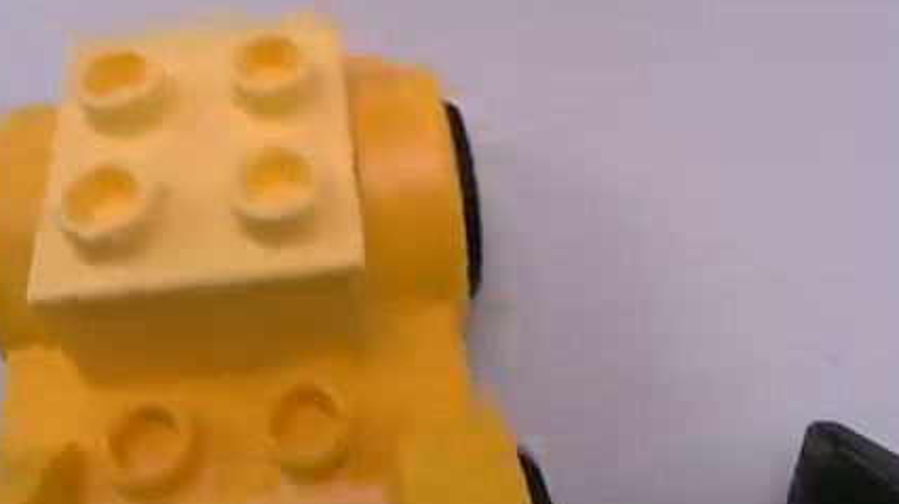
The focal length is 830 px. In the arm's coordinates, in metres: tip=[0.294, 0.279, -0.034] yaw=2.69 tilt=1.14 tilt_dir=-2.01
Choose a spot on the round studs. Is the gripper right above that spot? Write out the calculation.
Round studs: pixel (311, 429)
Where the gripper would land: (390, 477)
Gap right in the picture ≈ -0.008 m
Gap up in the picture ≈ 0.001 m
Picture right, in the arm's axes = (cos(yaw), sin(yaw)) = (cos(2.69), sin(2.69)) = (-0.900, 0.436)
Picture up, in the arm's axes = (-sin(yaw), cos(yaw)) = (-0.436, -0.900)
Move = gap right × picture right + gap up × picture up = -0.008 × (-0.900, 0.436) + 0.001 × (-0.436, -0.900) = (0.007, -0.004) m
New position = tip + move = (0.294, 0.279) + (0.007, -0.004) = (0.301, 0.275) m
Length of the move = √(0.007² + (-0.004)²) = 0.008 m
Lined up (within 0.02 m)? 0.008 < 0.02, so yes
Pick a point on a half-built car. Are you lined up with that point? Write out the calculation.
Half-built car: pixel (235, 355)
Where the gripper would land: (390, 477)
Gap right in the picture ≈ -0.016 m
Gap up in the picture ≈ 0.009 m
Picture right, in the arm's axes = (cos(yaw), sin(yaw)) = (cos(2.69), sin(2.69)) = (-0.900, 0.436)
Picture up, in the arm's axes = (-sin(yaw), cos(yaw)) = (-0.436, -0.900)
Move = gap right × picture right + gap up × picture up = -0.016 × (-0.900, 0.436) + 0.009 × (-0.436, -0.900) = (0.010, -0.015) m
New position = tip + move = (0.294, 0.279) + (0.010, -0.015) = (0.304, 0.264) m
Length of the move = √(0.010² + (-0.015)²) = 0.018 m
Lined up (within 0.02 m)? 0.018 < 0.02, so yes
